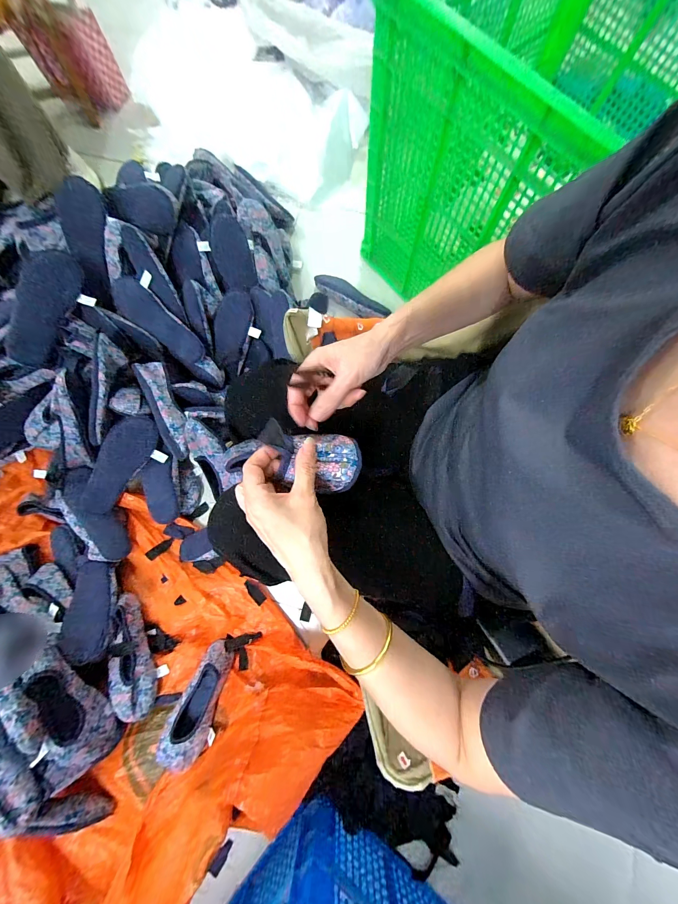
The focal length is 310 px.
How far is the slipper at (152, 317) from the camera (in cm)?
77.9
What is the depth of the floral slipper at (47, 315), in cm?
71.2
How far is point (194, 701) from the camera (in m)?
0.65
